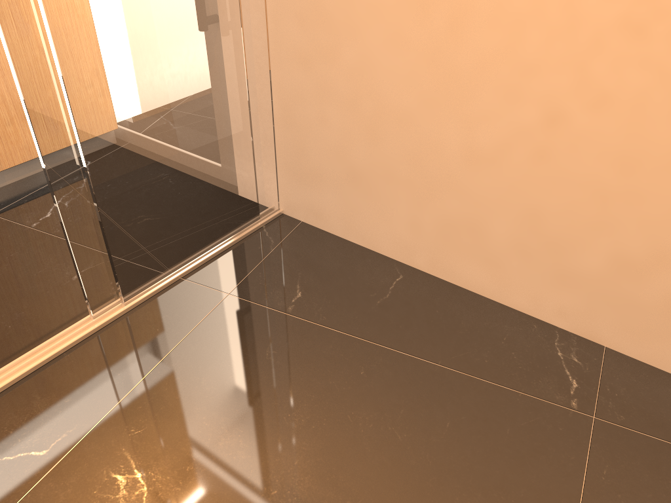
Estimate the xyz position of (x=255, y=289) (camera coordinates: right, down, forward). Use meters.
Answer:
(-0.31, 0.15, 2.26)

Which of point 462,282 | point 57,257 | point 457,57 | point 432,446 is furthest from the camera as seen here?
point 57,257

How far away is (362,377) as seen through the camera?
6.21ft

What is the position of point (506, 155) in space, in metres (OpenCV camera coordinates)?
(0.56, -0.31, 1.90)

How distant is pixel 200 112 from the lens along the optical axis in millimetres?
2124

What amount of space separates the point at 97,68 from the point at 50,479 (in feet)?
3.88

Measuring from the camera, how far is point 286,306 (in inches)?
86.0

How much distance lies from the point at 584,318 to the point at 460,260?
479mm

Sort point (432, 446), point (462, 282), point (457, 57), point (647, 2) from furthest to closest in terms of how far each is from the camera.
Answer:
point (462, 282)
point (457, 57)
point (432, 446)
point (647, 2)

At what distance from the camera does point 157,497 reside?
1.54 m

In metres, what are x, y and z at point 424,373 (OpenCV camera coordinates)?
(0.29, 0.40, 1.91)

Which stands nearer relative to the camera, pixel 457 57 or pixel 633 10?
pixel 633 10

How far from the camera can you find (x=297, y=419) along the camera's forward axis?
1754mm

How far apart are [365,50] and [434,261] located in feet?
2.76

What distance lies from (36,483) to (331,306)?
1.09 m

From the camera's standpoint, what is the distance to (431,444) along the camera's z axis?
168cm

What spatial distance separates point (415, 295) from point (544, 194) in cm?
62

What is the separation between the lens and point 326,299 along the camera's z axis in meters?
2.22

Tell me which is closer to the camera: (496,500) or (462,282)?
(496,500)

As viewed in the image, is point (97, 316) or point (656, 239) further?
point (97, 316)

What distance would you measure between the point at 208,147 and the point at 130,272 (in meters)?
0.55

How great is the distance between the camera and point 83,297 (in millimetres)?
2225

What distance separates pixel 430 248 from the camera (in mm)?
2282
